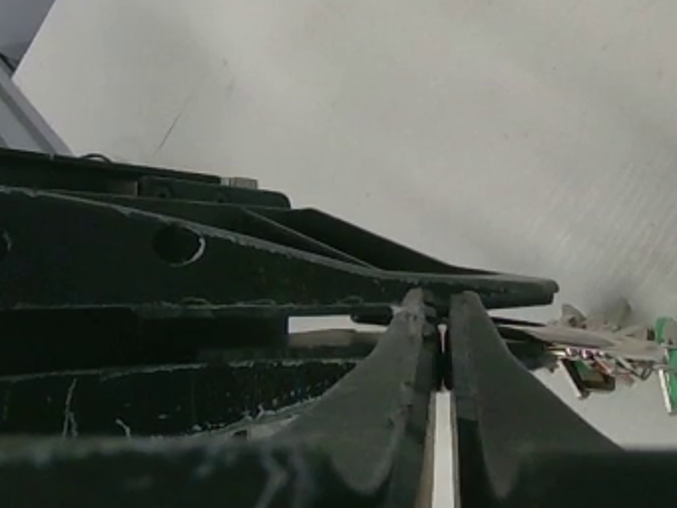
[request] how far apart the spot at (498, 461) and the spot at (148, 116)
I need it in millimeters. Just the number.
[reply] 514
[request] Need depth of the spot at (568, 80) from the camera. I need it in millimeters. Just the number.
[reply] 355
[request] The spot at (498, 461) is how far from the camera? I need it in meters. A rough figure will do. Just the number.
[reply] 0.07
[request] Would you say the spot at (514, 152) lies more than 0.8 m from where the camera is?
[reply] Nope.
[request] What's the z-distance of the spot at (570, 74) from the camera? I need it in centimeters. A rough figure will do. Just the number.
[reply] 36
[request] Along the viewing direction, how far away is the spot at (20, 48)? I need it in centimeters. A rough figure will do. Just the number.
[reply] 73
